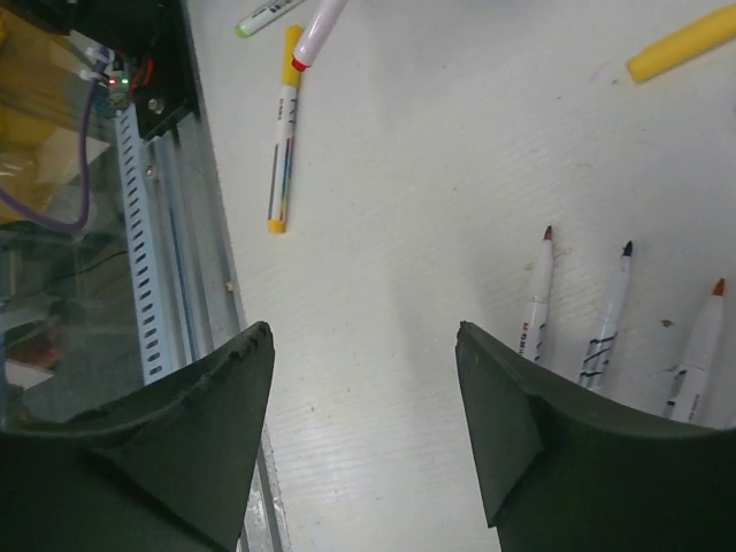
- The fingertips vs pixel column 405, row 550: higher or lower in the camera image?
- Higher.
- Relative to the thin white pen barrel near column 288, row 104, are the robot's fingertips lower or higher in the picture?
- Lower.
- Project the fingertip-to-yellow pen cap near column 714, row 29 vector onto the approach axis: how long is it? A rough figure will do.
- Approximately 11 centimetres.
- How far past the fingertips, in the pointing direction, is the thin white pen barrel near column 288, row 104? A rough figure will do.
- Approximately 20 centimetres.
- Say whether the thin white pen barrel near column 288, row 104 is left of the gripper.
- Yep.
